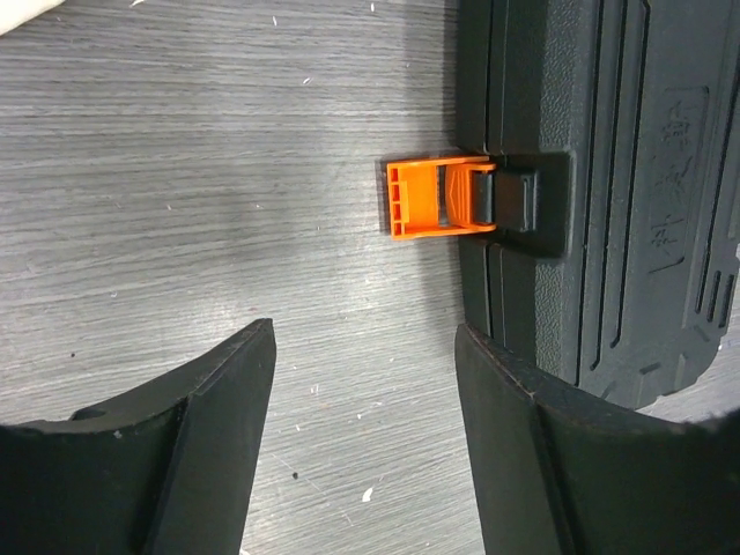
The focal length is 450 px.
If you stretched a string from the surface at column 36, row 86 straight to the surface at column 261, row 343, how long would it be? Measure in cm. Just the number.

12

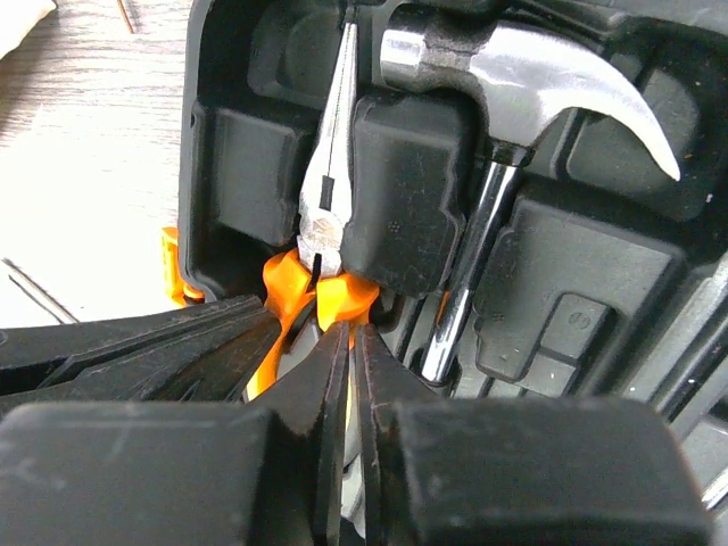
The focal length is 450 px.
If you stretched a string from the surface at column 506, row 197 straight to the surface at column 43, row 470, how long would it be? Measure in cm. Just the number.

11

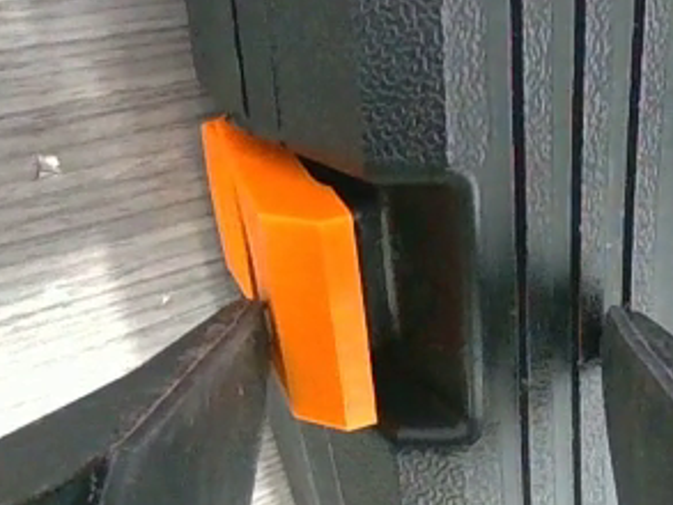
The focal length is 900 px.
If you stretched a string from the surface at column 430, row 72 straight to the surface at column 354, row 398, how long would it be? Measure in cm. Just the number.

5

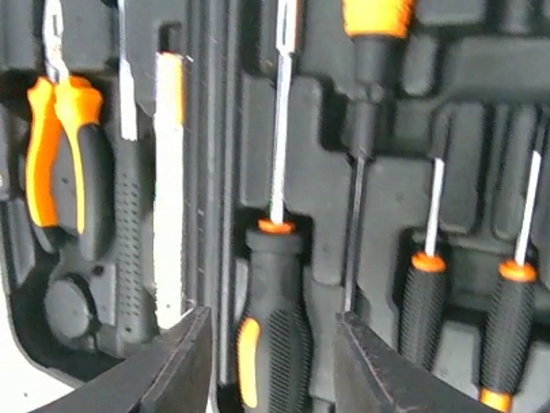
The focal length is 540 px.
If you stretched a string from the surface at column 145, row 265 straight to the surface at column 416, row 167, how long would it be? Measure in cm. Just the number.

14

